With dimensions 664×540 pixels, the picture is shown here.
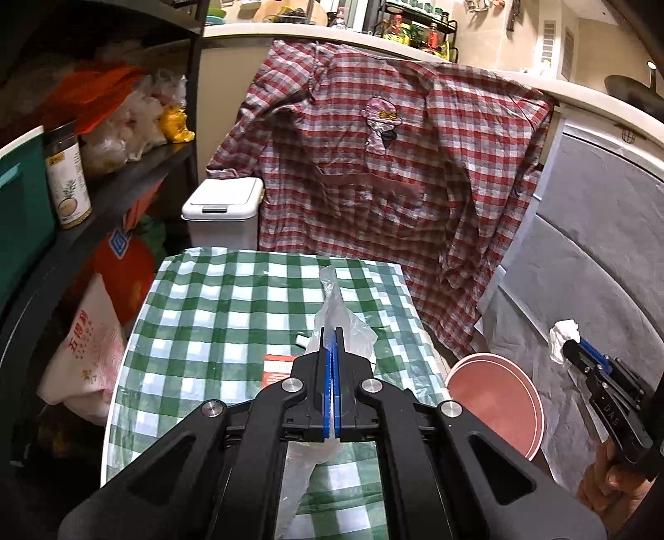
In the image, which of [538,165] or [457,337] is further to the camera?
[457,337]

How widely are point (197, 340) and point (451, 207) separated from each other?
579 mm

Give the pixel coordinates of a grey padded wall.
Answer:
(582,269)

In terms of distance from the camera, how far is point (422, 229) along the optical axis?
26.04 inches

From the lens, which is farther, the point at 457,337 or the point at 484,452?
the point at 457,337

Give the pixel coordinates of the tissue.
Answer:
[561, 337]

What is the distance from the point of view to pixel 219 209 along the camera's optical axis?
54.7cm

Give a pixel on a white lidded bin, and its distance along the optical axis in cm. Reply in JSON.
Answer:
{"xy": [224, 212], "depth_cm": 54.9}

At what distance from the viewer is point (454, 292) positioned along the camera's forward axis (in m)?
0.692

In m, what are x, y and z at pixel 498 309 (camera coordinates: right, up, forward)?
(0.390, -0.091, 0.506)

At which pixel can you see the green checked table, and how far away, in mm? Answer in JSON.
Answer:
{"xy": [232, 308], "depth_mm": 376}

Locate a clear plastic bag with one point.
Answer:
(338, 315)

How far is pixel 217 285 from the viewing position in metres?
0.404

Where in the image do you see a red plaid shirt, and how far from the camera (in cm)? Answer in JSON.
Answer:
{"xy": [373, 187], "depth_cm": 66.9}

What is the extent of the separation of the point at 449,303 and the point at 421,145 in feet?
1.494

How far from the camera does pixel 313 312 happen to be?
0.399m

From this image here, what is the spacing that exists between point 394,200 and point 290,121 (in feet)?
1.175

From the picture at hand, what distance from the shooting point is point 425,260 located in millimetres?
723

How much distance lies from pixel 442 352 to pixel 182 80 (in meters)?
1.125

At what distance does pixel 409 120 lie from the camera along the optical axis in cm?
53.1

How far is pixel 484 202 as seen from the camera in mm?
471

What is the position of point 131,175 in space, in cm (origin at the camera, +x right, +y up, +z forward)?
(-40.4, 19.0, 36.9)

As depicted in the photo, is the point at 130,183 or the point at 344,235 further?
the point at 344,235
